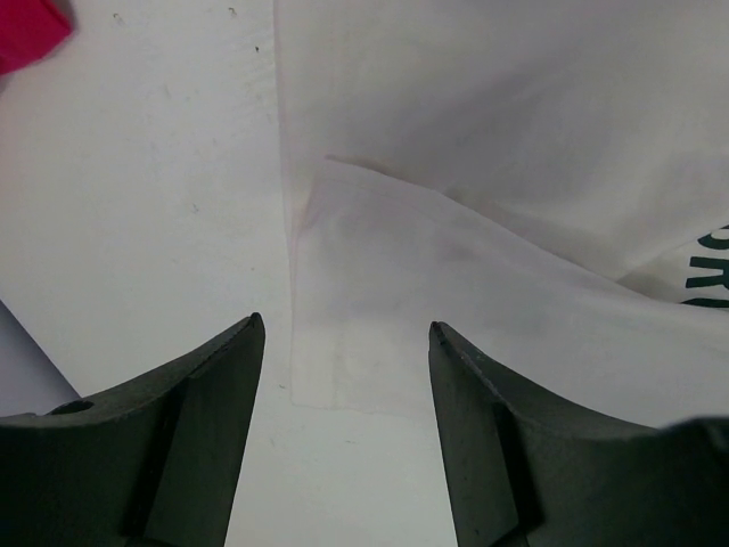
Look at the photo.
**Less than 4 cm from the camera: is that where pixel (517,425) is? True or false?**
False

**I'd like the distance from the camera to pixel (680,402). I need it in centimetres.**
22.1

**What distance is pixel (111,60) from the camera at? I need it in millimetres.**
187

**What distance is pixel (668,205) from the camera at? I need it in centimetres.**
17.6

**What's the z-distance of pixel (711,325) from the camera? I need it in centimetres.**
19.8

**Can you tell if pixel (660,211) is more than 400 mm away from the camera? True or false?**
False

